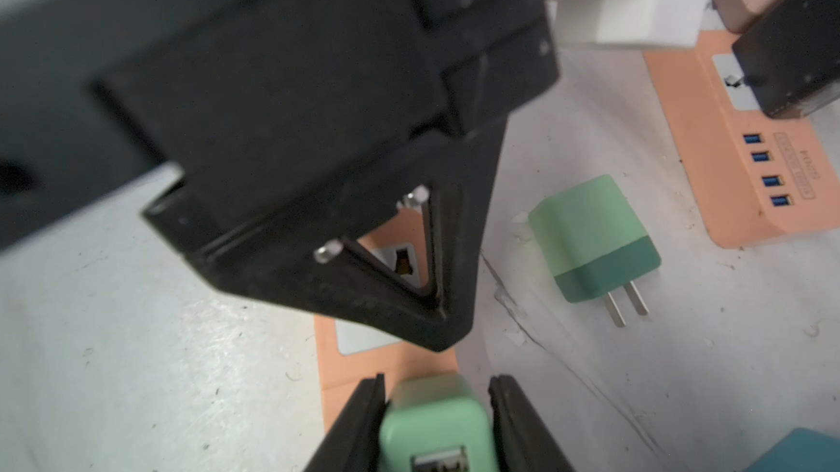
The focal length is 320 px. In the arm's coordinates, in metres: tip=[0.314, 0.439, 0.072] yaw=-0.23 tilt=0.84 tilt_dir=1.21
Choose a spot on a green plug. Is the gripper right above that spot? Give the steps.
Green plug: at (435, 424)
Where the gripper would land: (436, 395)
Gap right in the picture ≈ -0.004 m
Gap up in the picture ≈ -0.002 m
Picture right, in the arm's axes = (cos(yaw), sin(yaw)) = (cos(-0.23), sin(-0.23)) = (0.974, -0.228)
Picture up, in the arm's axes = (-sin(yaw), cos(yaw)) = (0.228, 0.974)
Move = gap right × picture right + gap up × picture up = -0.004 × (0.974, -0.228) + (-0.002) × (0.228, 0.974) = (-0.004, -0.001) m
New position = tip + move = (0.314, 0.439) + (-0.004, -0.001) = (0.310, 0.438) m
Length of the move = √((-0.004)² + (-0.001)²) = 0.004 m
Lined up (within 0.02 m)? 0.004 < 0.02, so yes
